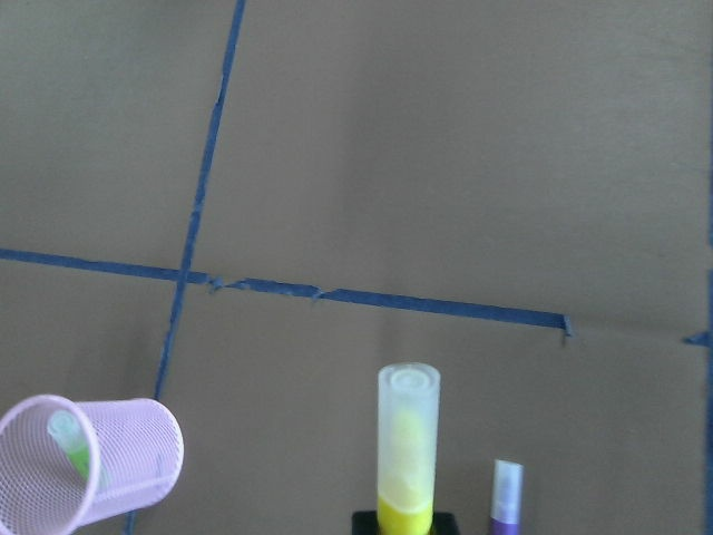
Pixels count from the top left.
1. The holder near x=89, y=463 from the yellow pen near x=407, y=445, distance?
About 25.0 centimetres
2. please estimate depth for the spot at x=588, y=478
About 32.9 centimetres
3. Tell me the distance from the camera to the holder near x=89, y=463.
About 31.1 centimetres
